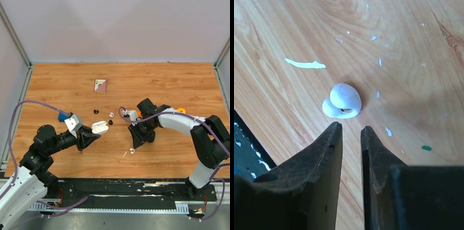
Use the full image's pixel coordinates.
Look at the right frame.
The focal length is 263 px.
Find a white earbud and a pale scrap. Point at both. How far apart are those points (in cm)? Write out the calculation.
White earbud: at (342, 102), depth ≈ 15.9 cm
Pale scrap: at (305, 64), depth ≈ 17.6 cm
Offset across the image ≈ 3.6 cm
Depth offset = 17.6 − 15.9 = 1.7 cm
Total distance = √(offset across the image² + depth offset²) = √(3.6² + 1.7²) = 4.0 cm
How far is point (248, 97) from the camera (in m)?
0.225
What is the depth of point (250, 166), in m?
0.281
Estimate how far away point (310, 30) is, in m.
0.162
